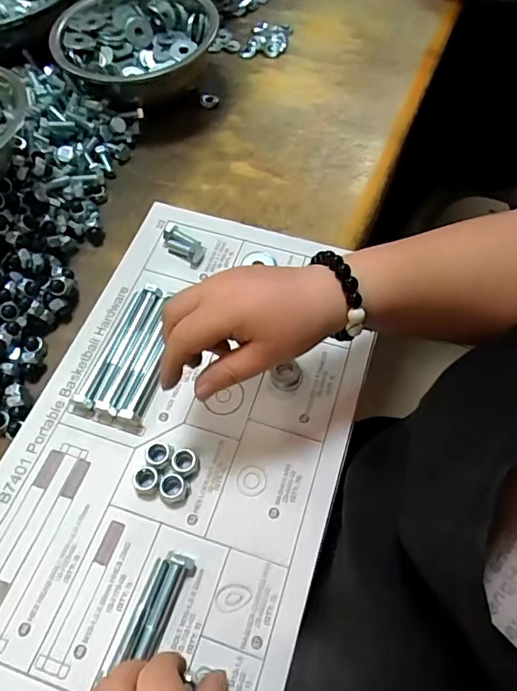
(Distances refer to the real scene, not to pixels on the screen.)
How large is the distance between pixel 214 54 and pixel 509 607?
2.116ft

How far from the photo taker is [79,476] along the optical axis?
1.141 ft

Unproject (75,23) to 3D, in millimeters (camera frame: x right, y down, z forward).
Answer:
(-194, -340, 530)

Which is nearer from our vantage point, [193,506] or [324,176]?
[193,506]

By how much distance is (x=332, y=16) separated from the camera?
66.5 centimetres

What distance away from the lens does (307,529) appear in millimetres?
330

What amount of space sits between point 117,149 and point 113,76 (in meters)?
0.067

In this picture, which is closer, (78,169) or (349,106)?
(78,169)

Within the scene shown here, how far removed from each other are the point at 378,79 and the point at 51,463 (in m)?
0.572

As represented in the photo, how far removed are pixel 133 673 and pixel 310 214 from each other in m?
0.397

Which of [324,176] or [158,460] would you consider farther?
[324,176]

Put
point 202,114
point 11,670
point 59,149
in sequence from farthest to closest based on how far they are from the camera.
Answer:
point 202,114
point 59,149
point 11,670

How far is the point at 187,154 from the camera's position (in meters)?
0.534

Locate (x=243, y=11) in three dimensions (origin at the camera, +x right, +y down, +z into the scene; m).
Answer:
(-0.020, -0.442, 0.665)

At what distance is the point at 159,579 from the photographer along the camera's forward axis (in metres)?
0.309

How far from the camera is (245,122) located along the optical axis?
0.561 metres

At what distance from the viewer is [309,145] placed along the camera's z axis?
0.540 metres

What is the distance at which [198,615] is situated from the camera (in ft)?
1.000

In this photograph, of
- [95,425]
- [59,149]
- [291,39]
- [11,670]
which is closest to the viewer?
[11,670]

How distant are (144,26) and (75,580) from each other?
0.549 metres

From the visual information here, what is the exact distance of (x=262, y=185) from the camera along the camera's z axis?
1.682ft

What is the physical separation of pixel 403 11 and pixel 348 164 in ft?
1.128

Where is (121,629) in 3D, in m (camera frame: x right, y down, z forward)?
(-0.082, 0.169, 0.298)
